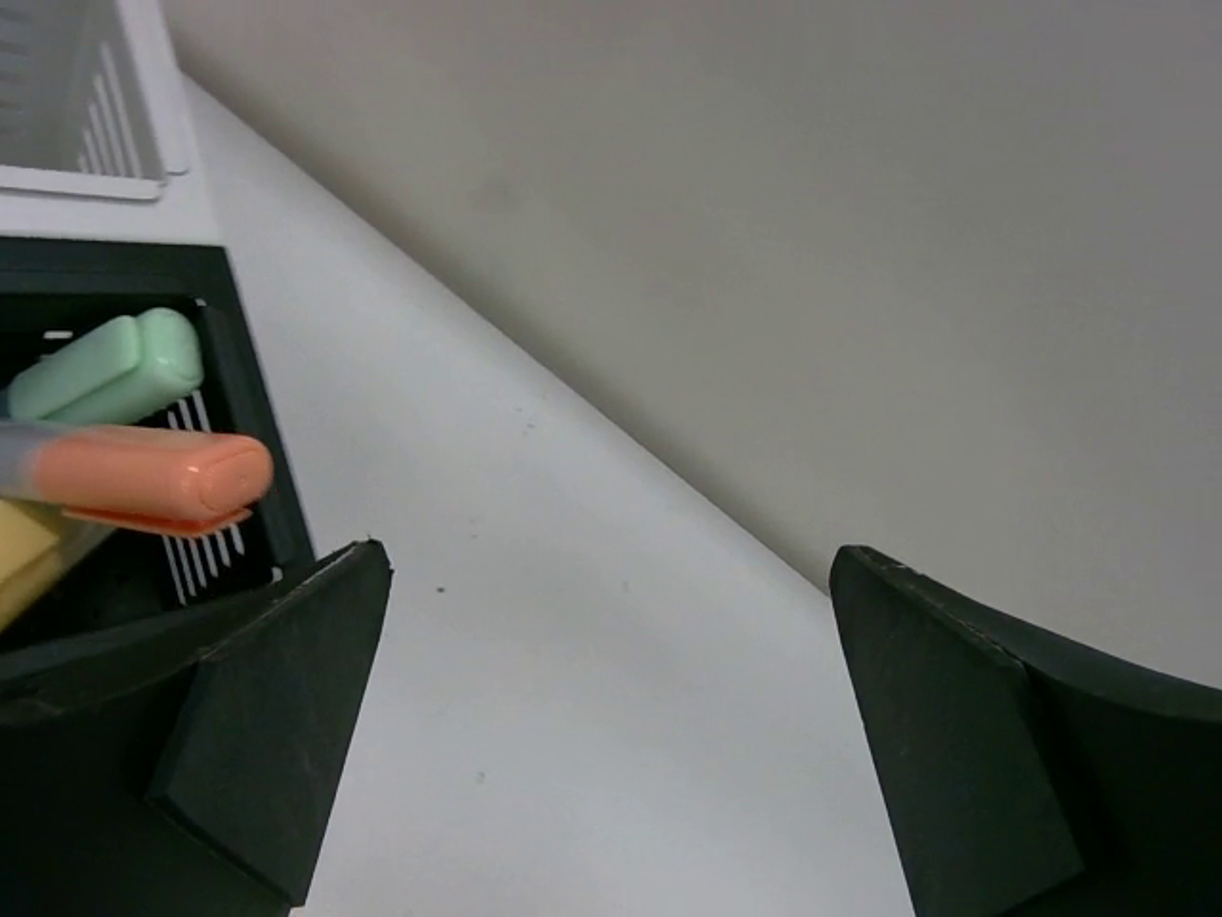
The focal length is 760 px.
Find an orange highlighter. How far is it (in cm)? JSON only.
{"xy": [163, 482], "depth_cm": 14.1}
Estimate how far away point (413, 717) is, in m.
0.314
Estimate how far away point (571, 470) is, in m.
0.418
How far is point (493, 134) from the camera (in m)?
0.337
